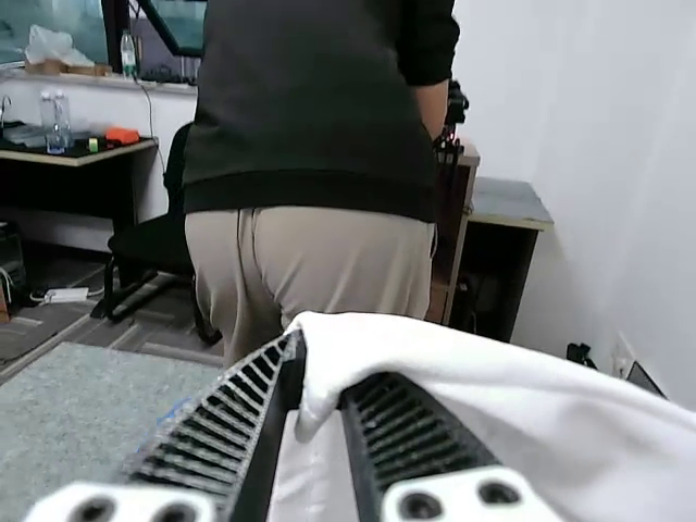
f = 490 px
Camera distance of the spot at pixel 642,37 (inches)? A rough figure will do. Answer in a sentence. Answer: The camera is 44 in from the spot at pixel 642,37.
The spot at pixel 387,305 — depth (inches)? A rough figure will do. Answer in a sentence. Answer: I'd say 24 in.
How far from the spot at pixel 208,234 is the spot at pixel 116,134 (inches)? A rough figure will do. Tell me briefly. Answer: 65 in or so.
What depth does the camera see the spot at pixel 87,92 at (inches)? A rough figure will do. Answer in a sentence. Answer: Its depth is about 83 in.
